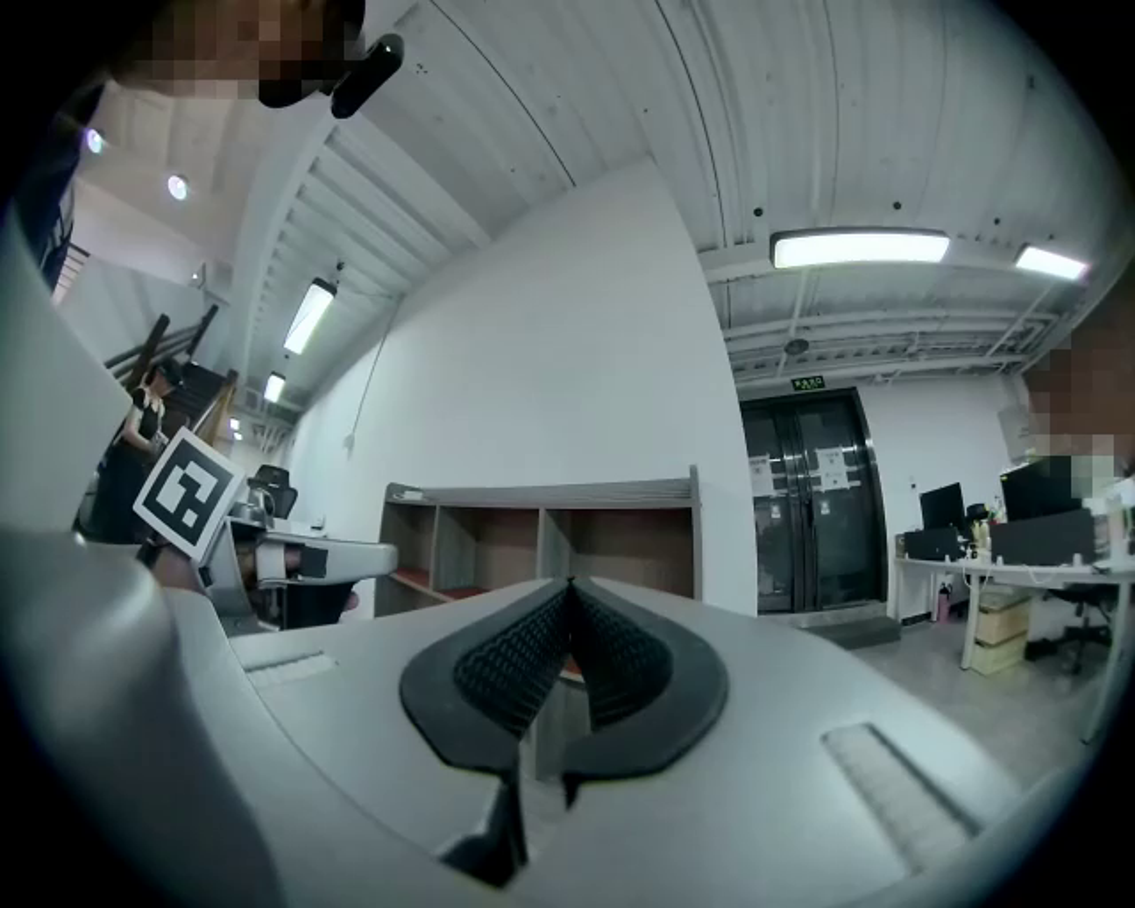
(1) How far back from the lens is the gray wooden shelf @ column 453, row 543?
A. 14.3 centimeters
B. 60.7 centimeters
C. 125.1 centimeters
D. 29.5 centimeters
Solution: B
